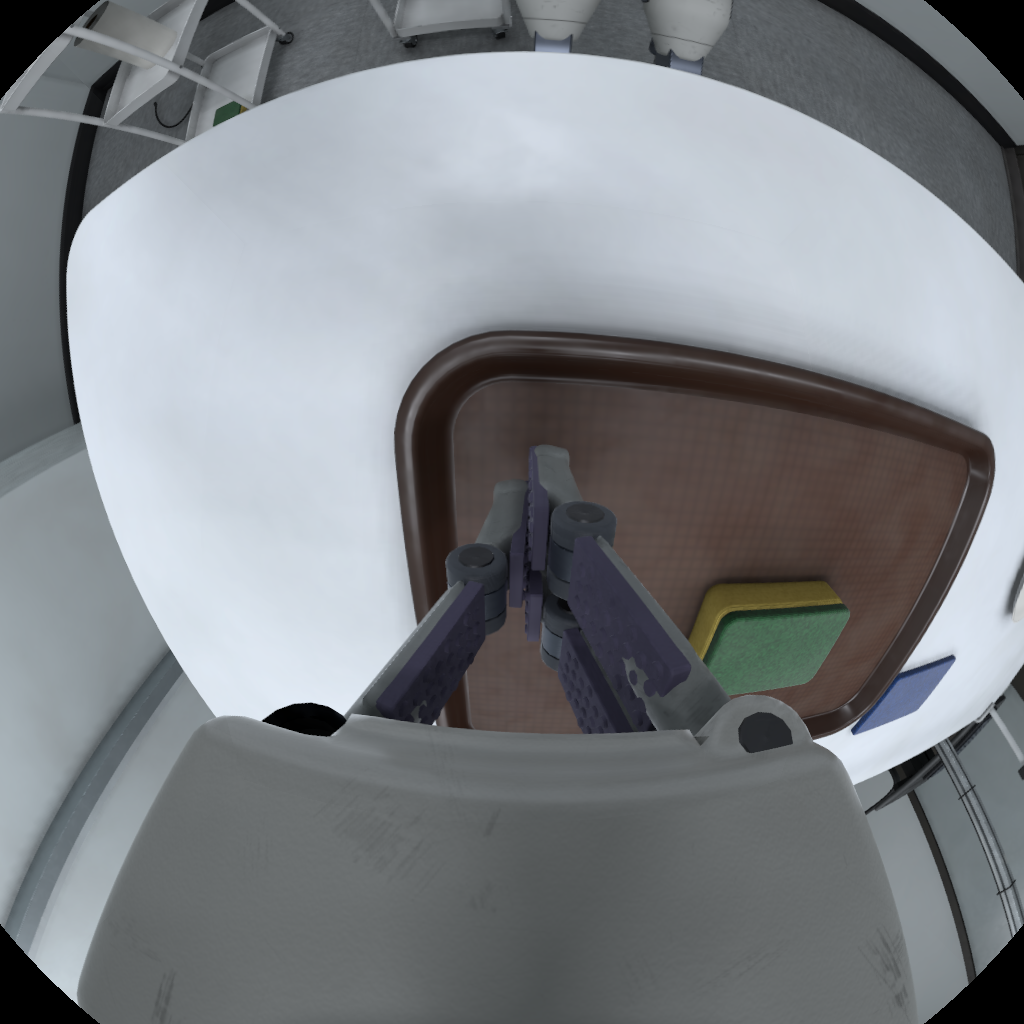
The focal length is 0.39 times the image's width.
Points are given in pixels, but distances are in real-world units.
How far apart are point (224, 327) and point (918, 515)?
0.44 meters

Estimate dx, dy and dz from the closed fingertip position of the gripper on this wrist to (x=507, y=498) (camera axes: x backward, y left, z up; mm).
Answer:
(5, 7, 8)

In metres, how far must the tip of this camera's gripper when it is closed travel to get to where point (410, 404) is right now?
0.07

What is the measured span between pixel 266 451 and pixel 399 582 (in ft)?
0.34

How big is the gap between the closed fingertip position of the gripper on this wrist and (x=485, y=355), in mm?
63

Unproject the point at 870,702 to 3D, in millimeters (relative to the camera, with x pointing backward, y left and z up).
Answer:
(-237, -344, -183)

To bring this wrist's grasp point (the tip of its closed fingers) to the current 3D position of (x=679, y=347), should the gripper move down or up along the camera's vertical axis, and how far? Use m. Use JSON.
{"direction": "up", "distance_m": 0.065}

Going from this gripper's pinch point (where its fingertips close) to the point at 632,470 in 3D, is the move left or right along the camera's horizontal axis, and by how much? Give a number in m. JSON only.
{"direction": "right", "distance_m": 0.049}

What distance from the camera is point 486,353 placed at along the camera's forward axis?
0.445ft

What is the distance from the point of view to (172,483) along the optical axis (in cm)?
19.3

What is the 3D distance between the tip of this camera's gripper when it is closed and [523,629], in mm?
108

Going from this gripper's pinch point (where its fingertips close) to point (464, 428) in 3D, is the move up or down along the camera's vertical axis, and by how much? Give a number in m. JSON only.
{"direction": "up", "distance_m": 0.040}

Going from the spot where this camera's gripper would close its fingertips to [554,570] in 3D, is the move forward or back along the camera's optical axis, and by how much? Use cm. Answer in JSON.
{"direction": "back", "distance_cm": 4.1}

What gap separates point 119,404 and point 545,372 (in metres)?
0.28

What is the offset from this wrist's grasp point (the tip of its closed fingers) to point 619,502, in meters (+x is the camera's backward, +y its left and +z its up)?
(-0.050, -0.044, 0.008)

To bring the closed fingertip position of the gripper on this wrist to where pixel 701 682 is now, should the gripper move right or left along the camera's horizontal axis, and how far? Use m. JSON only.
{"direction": "right", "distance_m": 0.022}

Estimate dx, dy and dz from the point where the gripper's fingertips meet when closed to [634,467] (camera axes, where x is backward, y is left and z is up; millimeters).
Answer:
(-41, -49, 24)

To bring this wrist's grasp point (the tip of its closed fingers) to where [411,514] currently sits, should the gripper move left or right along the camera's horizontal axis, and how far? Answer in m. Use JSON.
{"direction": "left", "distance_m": 0.049}

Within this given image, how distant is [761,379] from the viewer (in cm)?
13.1

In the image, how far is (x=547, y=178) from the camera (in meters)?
0.12
